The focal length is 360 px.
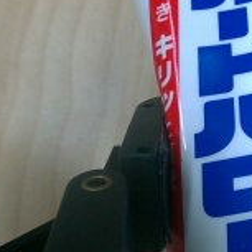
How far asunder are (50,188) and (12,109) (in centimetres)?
4.3

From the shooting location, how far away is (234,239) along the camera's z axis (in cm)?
8.1

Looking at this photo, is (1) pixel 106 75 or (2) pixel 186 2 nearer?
(2) pixel 186 2

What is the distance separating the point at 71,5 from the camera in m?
0.190

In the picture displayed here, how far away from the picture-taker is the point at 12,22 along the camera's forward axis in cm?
19.4

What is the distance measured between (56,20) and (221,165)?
0.440 ft

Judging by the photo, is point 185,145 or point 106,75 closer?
point 185,145

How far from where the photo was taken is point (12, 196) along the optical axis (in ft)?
0.548

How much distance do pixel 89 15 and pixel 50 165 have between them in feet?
0.250

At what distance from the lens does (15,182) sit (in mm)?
169

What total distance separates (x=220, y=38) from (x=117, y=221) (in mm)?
50

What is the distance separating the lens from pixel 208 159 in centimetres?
8.6

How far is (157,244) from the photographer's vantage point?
0.280 feet

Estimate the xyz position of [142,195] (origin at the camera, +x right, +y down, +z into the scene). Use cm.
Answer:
(0.4, 1.6, 8.2)

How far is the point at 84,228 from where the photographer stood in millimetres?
65

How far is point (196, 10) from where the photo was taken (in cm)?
8.6

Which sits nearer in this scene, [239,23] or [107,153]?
[239,23]

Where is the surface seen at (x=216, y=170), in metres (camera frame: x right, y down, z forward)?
(0.022, 0.011, 0.085)

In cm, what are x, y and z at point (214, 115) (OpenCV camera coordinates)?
(2.2, -0.2, 8.6)

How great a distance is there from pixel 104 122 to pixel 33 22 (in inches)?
2.60

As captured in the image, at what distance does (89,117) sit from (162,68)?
0.083 m
